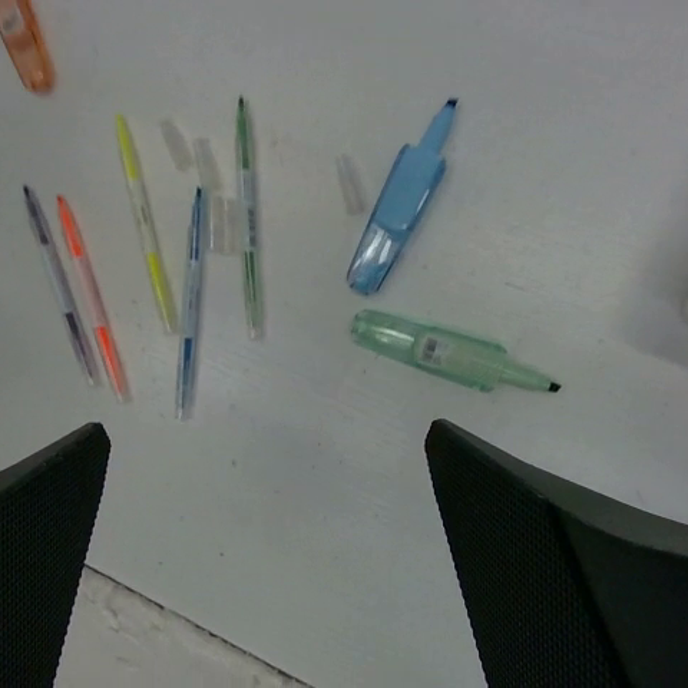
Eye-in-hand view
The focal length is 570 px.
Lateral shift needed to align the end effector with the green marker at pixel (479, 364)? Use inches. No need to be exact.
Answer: 4 in to the right.
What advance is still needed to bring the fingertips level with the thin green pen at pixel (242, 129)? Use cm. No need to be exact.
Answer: 24 cm.
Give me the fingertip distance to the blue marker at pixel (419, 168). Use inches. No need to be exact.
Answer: 8 in.
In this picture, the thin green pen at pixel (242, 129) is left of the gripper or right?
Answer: Left.
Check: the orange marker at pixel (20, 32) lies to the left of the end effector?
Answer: Yes.
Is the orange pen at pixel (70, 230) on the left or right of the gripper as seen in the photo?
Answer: Left.
